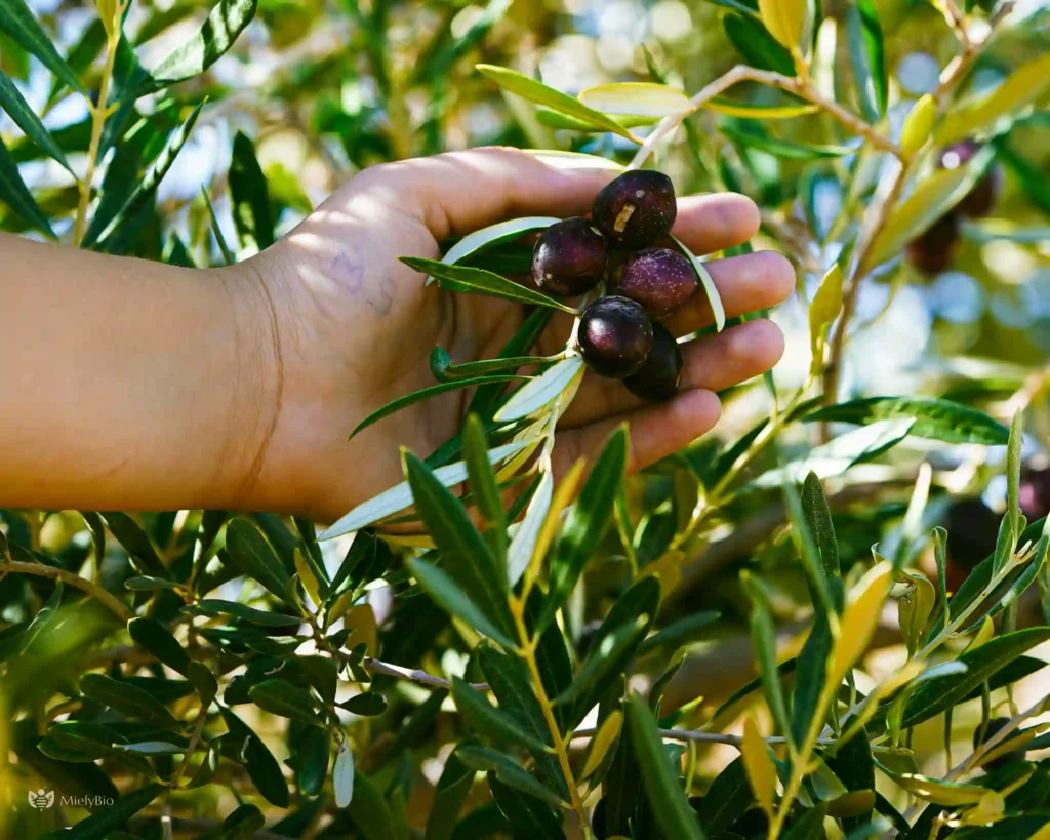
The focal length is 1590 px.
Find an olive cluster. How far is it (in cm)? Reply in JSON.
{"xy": [627, 280], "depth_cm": 41.4}
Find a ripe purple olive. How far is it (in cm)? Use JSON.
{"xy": [636, 208], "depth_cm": 41.2}
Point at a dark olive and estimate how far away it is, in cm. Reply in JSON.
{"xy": [657, 280], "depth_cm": 41.0}
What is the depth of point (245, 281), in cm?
45.1
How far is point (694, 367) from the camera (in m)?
0.46
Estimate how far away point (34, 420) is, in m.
0.40
